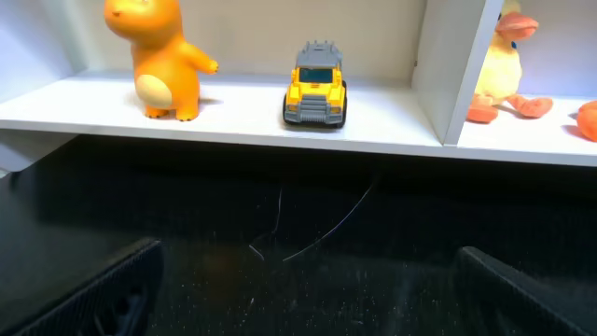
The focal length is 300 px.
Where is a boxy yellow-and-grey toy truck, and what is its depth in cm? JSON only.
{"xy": [315, 86], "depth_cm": 28.8}
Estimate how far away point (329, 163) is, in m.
0.420
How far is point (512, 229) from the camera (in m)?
0.312
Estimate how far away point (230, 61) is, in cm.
46.5
